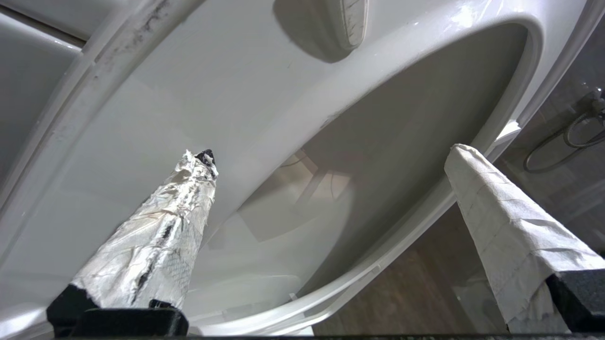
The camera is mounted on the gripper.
What depth would a depth sensor at the camera report for the spot at (490, 114) (centimetres)? Round it. Answer in JSON.
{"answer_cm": 23}

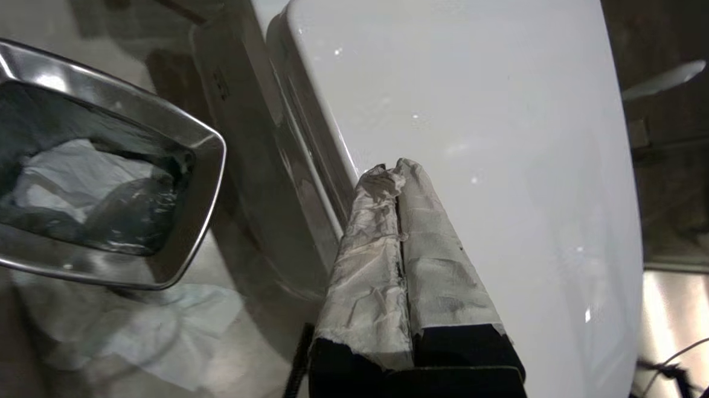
What depth would a depth sensor at the camera report for the spot at (586, 28) (centimetres)? Round it. Answer in JSON.
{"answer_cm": 46}

